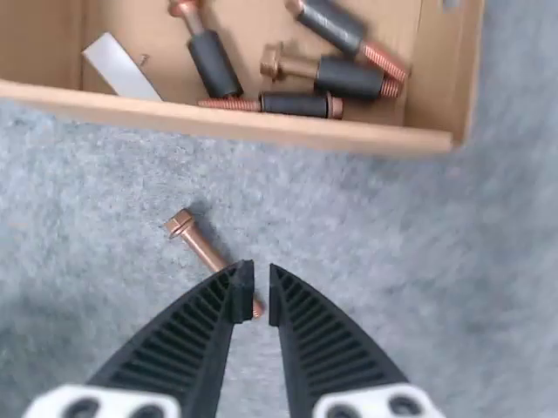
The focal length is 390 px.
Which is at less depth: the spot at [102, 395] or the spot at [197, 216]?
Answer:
spot at [102, 395]
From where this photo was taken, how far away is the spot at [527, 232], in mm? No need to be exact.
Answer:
230
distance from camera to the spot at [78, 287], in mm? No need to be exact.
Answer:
228
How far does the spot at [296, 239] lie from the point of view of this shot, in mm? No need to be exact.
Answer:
229
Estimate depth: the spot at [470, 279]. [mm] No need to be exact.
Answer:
232
